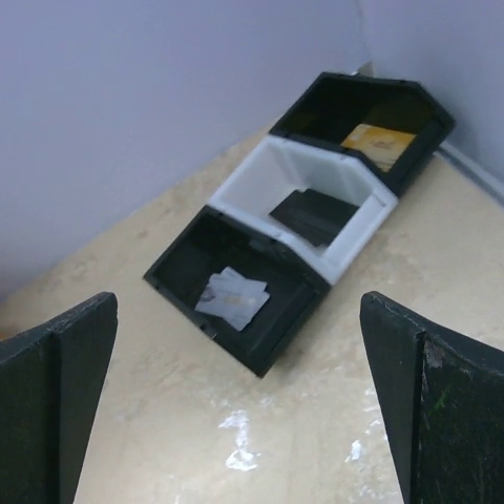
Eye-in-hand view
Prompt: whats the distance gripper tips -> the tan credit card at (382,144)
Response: approx. 44.9 centimetres

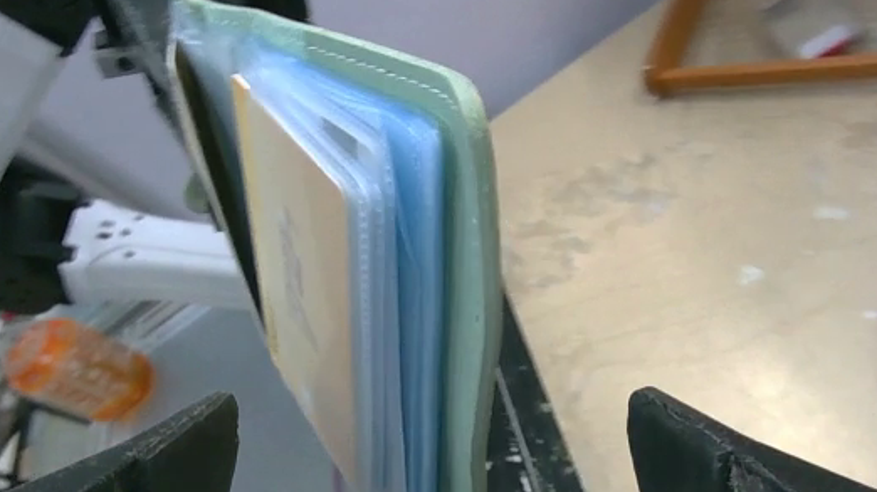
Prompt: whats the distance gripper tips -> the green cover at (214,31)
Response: approx. 9.6 centimetres

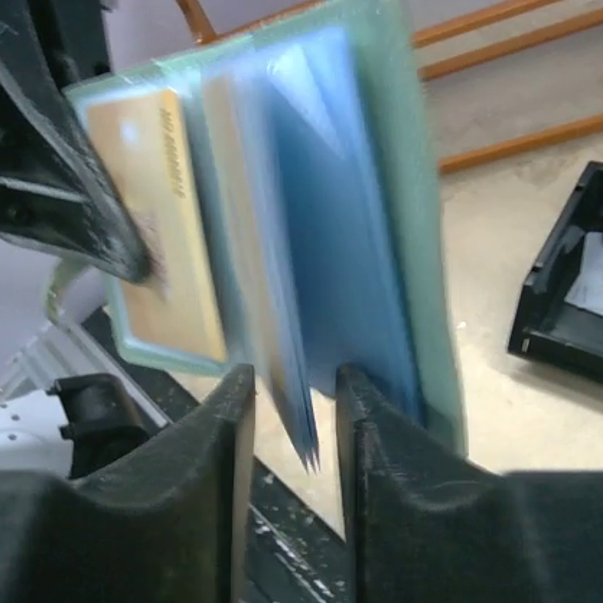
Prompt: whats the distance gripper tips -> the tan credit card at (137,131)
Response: approx. 9.2 centimetres

